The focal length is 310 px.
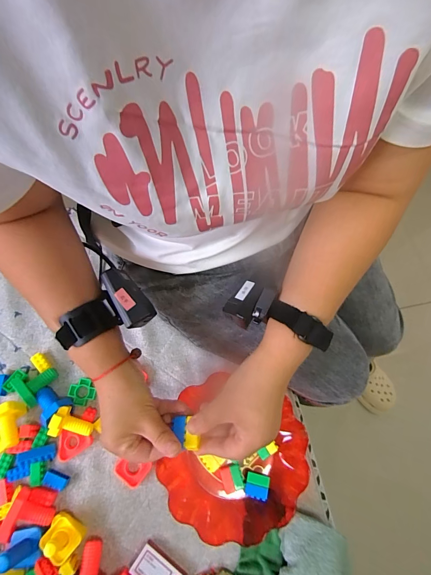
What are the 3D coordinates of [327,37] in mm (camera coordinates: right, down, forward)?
(57, -129, 158)

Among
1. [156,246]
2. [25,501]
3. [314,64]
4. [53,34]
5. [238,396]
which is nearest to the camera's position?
[53,34]

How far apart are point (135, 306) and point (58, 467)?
0.949 ft

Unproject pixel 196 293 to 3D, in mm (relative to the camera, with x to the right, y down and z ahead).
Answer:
(-25, 9, 406)

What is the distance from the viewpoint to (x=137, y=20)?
14.0cm

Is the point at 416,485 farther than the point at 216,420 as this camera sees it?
Yes

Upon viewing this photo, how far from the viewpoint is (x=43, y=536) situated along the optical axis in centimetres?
39.7

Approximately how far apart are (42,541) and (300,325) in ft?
1.408

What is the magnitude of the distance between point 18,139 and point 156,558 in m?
0.501

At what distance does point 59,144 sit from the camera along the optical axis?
0.164 metres

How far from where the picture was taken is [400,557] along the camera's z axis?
3.289 feet

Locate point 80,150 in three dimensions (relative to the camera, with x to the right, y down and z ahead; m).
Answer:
(-0.074, -0.076, 0.170)

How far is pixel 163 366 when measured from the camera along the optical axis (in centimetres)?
51.1

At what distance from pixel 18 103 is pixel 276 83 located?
13.3 cm

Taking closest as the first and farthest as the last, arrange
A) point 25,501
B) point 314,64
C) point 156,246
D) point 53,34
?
point 53,34 → point 314,64 → point 156,246 → point 25,501

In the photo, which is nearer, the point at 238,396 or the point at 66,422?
the point at 238,396

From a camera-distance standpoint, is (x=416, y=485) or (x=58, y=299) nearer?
(x=58, y=299)

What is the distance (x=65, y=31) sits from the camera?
0.126 meters

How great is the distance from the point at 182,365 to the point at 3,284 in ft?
1.131

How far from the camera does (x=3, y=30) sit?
0.126 m

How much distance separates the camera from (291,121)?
187 millimetres

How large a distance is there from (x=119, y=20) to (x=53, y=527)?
53.4 centimetres

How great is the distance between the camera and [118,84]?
149 millimetres
